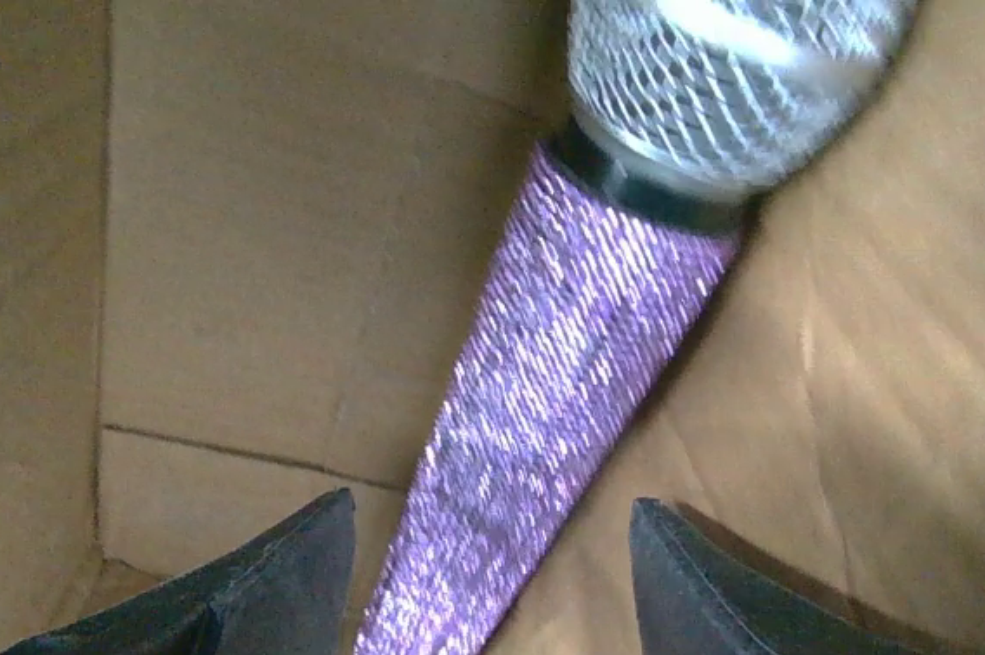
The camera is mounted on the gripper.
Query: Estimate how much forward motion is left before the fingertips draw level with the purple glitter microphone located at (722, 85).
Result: About 0.020 metres along the axis.
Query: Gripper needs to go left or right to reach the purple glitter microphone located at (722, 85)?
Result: I'm going with right.
